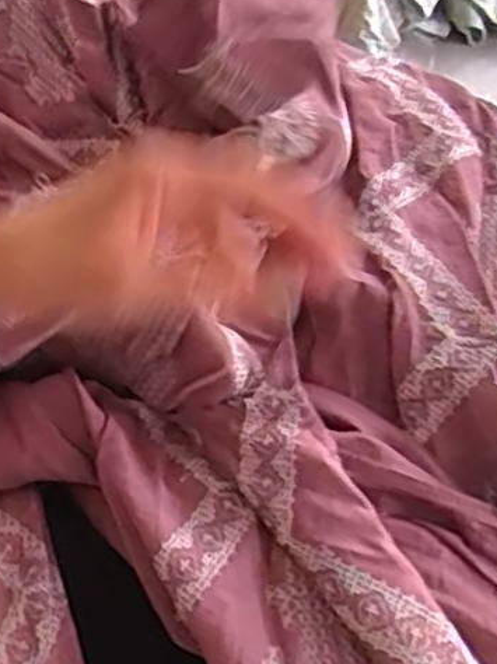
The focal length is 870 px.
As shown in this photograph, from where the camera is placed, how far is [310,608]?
40.3 cm

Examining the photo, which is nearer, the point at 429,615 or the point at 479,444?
the point at 429,615

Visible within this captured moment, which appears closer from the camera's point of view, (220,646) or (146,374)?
(220,646)

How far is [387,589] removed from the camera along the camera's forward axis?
389 mm

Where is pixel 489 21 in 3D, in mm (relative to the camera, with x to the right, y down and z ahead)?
(337, -438, 1239)

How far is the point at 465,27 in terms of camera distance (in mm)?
1238

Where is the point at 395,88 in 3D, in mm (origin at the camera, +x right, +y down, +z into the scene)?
(94, -157, 563)

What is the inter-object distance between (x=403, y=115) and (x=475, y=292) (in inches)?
5.51

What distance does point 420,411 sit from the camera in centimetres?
44.1

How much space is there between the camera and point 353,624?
1.275 feet

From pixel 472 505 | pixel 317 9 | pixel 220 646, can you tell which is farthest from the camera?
pixel 317 9

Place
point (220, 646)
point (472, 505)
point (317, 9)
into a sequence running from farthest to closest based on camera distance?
point (317, 9) → point (472, 505) → point (220, 646)

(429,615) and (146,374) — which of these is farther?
(146,374)

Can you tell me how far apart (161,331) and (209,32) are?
18.8cm

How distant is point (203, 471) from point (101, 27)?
298 mm

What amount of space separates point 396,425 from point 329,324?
58mm

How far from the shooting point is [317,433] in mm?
410

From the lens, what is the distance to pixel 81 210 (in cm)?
30.9

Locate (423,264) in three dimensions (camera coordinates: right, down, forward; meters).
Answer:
(0.089, -0.037, 0.467)

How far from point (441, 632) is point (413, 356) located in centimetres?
12.3

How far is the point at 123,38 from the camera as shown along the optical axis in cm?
53.7

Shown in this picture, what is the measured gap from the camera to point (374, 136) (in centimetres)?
53.1
